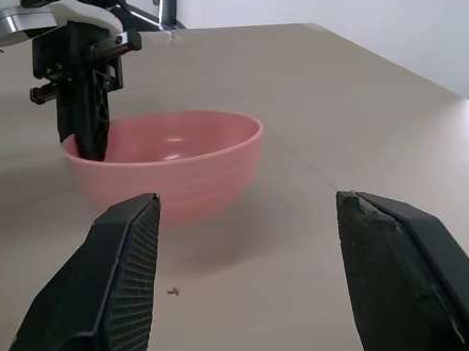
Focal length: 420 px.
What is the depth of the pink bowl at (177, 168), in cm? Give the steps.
Real size ≈ 12.8 cm
Edge pixels: (72, 168), (255, 168)
Size in pixels = 255 − 72 = 183 px
Depth = focal length × real size ÷ size in pixels = 420 × 12.8 ÷ 183 = 29.4 cm
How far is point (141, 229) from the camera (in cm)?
8.3
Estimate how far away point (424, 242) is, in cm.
6.8
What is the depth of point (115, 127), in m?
0.348
